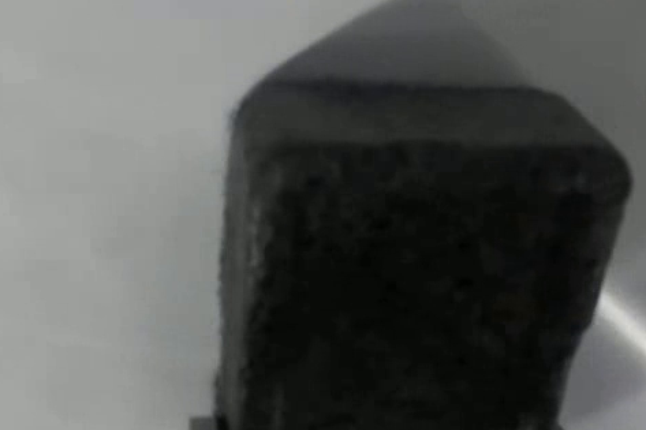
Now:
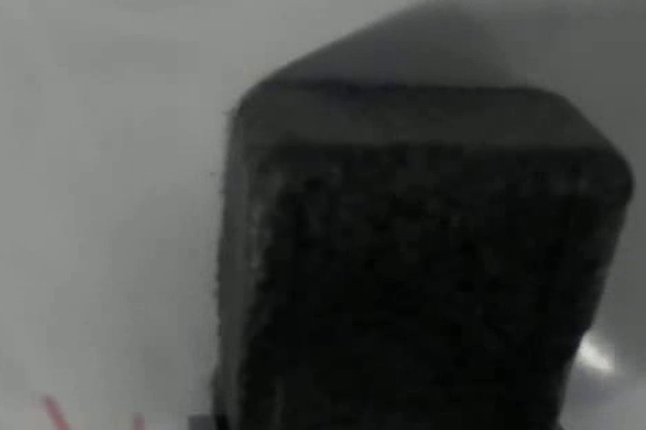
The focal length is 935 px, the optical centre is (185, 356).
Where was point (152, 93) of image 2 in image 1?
out of view
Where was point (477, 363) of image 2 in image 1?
moved
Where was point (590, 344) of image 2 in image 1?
out of view
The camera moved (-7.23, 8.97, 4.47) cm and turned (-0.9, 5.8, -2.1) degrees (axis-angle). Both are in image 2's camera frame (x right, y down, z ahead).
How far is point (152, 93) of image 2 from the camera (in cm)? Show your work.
Match in image 1: out of view, so can't triangulate
Estimated depth ≈ 14.5 cm
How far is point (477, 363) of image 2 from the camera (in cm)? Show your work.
Match in image 1: it moved, so can't triangulate
Estimated depth ≈ 13.0 cm
